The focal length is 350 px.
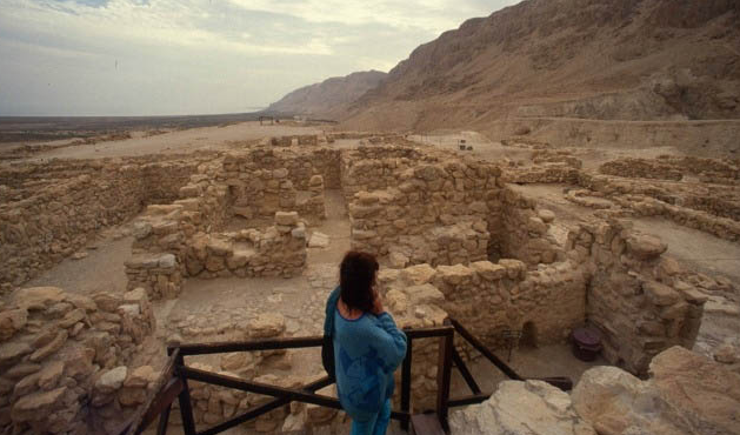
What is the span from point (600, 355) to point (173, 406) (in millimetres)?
6680

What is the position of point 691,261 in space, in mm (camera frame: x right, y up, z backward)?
(8416, -1156, -9328)

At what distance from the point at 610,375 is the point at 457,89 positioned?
72376 mm

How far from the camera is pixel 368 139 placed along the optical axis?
2473 cm

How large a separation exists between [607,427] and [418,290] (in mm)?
3237

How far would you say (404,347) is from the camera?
2.26 meters

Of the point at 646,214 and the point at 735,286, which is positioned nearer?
the point at 735,286

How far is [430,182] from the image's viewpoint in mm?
7487

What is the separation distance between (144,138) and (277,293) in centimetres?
3596

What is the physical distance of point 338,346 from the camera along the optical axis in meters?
2.31

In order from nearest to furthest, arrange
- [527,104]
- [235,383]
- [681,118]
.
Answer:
[235,383]
[681,118]
[527,104]

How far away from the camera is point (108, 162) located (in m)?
16.3

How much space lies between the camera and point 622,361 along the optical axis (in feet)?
18.6

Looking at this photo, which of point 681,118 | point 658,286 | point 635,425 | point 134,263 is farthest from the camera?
point 681,118

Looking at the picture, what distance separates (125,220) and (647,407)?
631 inches

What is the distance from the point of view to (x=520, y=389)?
230 cm

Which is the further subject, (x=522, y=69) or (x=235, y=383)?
(x=522, y=69)

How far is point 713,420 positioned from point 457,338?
12.8ft

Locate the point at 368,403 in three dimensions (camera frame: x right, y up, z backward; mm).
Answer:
(-11, -1221, -2292)

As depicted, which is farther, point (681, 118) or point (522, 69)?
point (522, 69)

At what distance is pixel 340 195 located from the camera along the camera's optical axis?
15.0 metres

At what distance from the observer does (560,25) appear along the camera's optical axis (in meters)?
66.0

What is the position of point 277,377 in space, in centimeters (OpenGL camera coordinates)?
(-123, -211, -456)
